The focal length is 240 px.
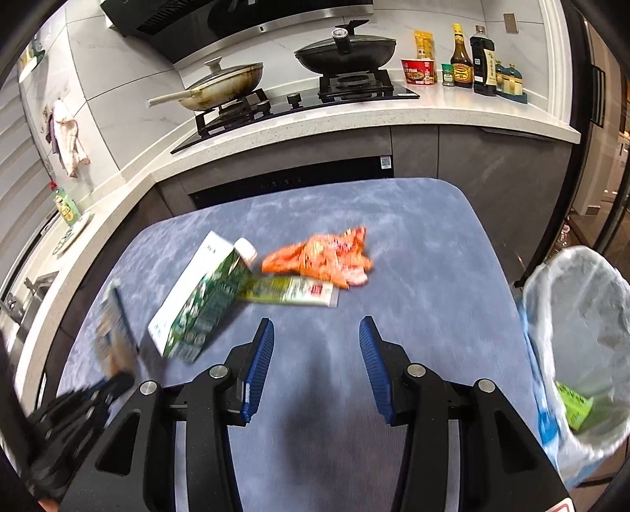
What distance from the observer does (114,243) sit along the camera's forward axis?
464 millimetres

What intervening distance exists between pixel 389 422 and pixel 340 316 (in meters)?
0.151

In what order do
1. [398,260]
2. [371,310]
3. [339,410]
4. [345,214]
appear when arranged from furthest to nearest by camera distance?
[345,214]
[398,260]
[371,310]
[339,410]

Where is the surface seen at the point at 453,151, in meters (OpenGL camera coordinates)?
(0.340, 0.283, -0.491)

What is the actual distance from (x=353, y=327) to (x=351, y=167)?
47.3 cm

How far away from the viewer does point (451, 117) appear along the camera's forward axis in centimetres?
41.7

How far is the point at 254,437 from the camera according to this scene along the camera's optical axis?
155 millimetres

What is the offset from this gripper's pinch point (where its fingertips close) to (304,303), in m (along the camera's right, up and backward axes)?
(-0.012, 0.000, -0.104)

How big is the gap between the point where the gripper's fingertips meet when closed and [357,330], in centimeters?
8.2

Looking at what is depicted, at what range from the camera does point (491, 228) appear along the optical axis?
64.9 cm

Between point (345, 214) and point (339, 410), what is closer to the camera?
point (339, 410)

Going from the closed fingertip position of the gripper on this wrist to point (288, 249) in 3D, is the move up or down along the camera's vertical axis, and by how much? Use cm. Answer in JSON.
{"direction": "up", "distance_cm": 5.2}

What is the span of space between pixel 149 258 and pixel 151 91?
32.45 inches

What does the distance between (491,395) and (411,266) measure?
184mm

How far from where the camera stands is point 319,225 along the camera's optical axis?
0.309m

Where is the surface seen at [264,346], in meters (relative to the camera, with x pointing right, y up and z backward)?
(-0.023, -0.036, -0.101)

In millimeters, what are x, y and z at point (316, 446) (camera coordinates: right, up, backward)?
(0, -133, -143)

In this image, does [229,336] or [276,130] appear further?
[276,130]

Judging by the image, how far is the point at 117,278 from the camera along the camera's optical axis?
0.377 meters

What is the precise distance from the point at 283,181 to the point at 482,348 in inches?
23.06

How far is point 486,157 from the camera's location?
1.568 feet

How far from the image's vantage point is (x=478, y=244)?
230mm

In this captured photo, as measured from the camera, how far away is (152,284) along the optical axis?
12.76 inches

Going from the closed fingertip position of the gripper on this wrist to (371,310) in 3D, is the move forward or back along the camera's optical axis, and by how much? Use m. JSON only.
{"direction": "forward", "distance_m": 0.082}

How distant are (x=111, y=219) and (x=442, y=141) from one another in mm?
844

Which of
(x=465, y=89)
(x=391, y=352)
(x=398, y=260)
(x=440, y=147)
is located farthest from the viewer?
(x=465, y=89)
